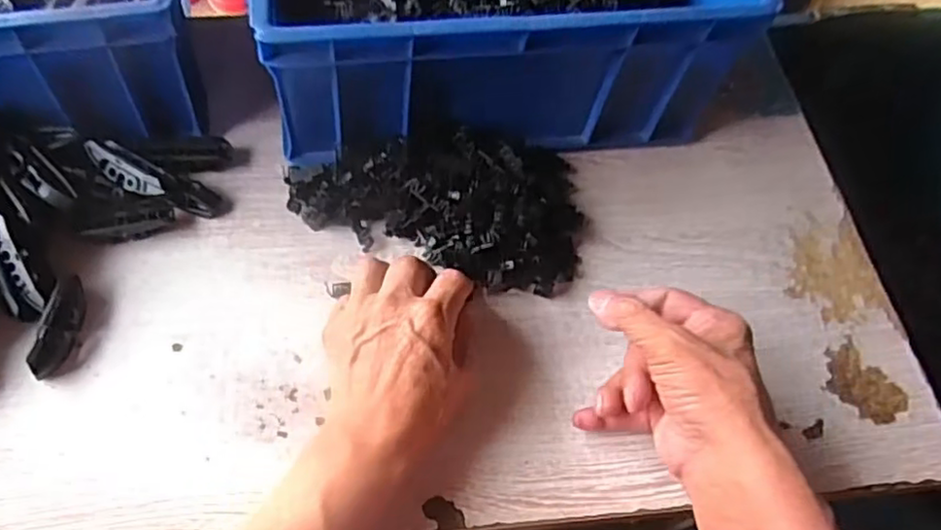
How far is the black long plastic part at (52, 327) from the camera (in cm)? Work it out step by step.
Edges: (81, 280), (35, 378)
Real span ≈ 7.2 cm
Apparent span = √((81 - 35)² + (378 - 280)²) = 108 px
Focal length ≈ 660 px
Depth = focal length × real span / apparent span = 660 × 7.2 / 108 = 44.0 cm
